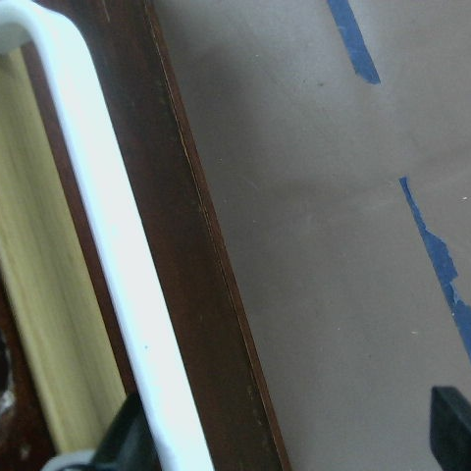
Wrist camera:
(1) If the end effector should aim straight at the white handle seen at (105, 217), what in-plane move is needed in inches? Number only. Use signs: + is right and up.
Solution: -1.9, 2.6
